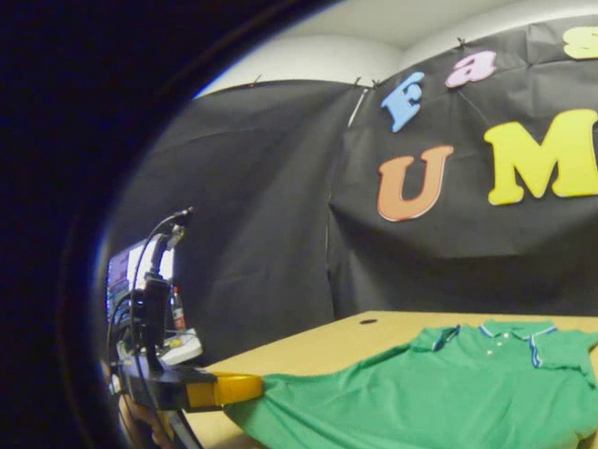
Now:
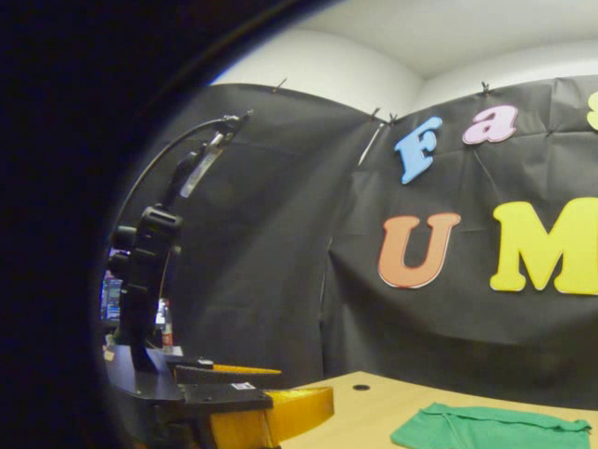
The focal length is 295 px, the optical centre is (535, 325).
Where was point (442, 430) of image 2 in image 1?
[447, 341]
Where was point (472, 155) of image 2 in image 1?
[457, 95]
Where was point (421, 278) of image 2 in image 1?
[420, 207]
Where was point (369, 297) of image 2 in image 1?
[372, 236]
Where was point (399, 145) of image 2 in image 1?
[385, 101]
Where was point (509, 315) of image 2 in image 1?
[511, 227]
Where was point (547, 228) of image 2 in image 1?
[538, 141]
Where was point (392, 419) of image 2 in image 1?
[396, 349]
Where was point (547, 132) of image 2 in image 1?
[527, 65]
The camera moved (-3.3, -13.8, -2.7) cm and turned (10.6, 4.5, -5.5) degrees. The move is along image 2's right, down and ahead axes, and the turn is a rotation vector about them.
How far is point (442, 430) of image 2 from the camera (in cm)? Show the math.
In image 1: (447, 341)
Lens distortion: too large to triangulate
Depth ~ 58.5 cm
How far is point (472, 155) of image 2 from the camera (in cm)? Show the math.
In image 1: (457, 95)
Lens distortion: too large to triangulate
Depth ~ 88.2 cm
